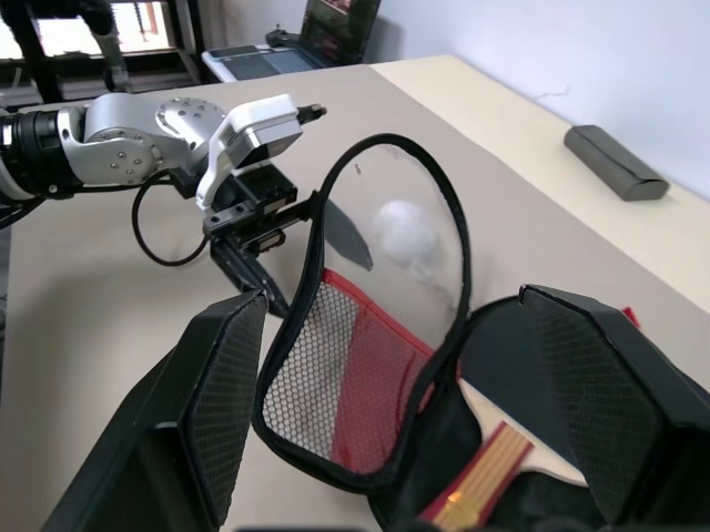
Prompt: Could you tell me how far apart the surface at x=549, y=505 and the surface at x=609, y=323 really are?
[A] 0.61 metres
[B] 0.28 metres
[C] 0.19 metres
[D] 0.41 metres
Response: B

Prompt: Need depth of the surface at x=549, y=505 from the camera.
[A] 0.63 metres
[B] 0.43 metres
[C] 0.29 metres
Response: C

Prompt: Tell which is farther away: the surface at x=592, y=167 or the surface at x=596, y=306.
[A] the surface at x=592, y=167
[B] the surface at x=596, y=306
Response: A

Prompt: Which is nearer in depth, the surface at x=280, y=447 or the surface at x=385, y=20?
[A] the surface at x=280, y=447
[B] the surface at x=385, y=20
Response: A

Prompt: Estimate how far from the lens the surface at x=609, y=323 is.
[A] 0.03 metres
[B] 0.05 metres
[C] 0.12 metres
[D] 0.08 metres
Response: D

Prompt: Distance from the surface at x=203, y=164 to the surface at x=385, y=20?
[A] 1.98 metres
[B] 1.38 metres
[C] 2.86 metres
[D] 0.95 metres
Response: D

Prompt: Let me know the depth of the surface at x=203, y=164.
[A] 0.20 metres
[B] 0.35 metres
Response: B

